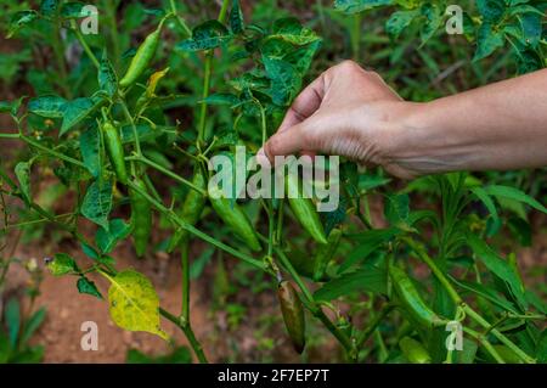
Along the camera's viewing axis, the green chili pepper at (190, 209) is 120.9 centimeters out.
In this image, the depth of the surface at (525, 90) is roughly 105.2 centimeters.
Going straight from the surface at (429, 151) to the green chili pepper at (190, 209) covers 24.4 centimeters.
